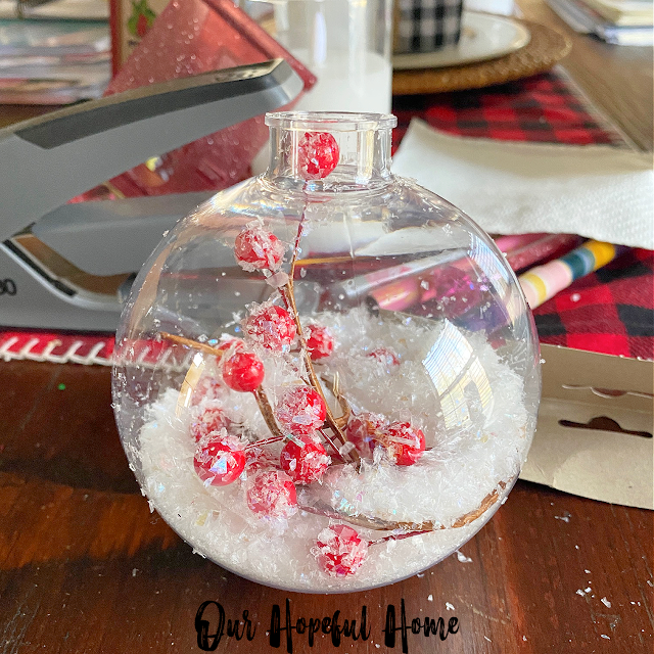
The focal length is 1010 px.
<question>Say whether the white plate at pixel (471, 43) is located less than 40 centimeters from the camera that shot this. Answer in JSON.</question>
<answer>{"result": false}</answer>
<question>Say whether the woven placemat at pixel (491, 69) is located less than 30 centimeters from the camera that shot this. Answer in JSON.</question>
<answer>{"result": false}</answer>
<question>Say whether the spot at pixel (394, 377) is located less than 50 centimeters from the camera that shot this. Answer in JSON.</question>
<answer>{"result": true}</answer>
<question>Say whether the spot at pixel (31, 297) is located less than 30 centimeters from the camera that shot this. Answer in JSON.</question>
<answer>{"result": false}</answer>
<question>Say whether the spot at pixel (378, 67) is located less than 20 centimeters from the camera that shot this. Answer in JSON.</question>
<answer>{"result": false}</answer>
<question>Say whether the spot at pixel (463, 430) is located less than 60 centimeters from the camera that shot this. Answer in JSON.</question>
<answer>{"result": true}</answer>
